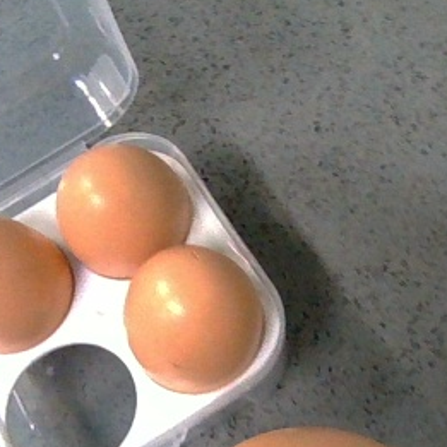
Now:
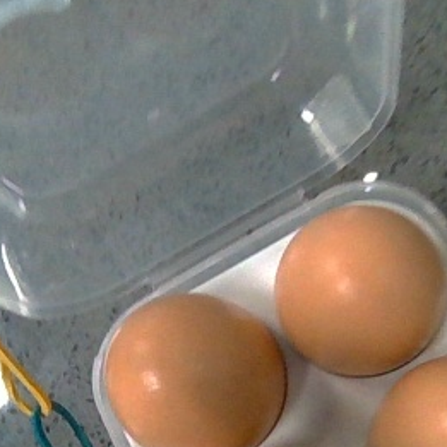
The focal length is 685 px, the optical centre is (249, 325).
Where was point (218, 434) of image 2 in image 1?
[14, 323]
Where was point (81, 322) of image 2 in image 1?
out of view
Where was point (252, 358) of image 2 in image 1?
[39, 261]
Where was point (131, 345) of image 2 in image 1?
out of view
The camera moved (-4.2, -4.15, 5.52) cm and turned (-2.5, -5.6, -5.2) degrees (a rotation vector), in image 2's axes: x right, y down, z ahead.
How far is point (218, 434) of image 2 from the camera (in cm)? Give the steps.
Same point in image 1: (14, 323)
Lens distortion: small
Corrected for the turn = (14, 323) rotated by (2.5, 5.6, 5.2) degrees = (89, 276)
Shift in y = 276 - 434 = -158 px
Pixels from centre = 276 - 325 = -49 px
Depth = (focal length * move down - pixels from centre * move ahead) / shift = (685 * (-4.15) - (-49) * 5.52) / (-158) = (-2842.75 - (-270.48)) / (-158) = -2572.27 / (-158) = 16.3 cm
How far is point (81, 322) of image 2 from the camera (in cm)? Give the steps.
Same point in image 1: out of view, so can't triangulate
Estimated depth ~ 23.0 cm
